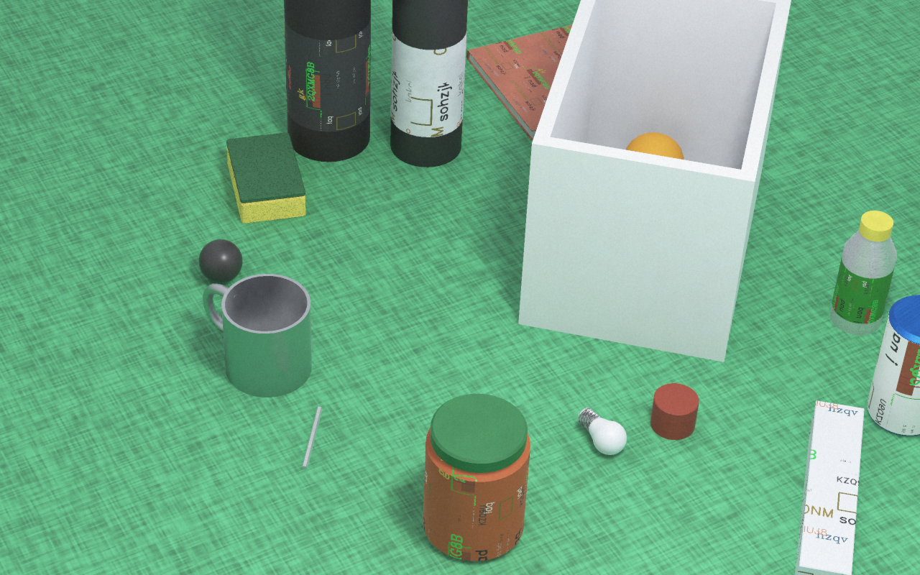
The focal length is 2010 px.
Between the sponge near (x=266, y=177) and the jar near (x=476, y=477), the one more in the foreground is the jar.
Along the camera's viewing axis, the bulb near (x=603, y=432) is 6 ft out.
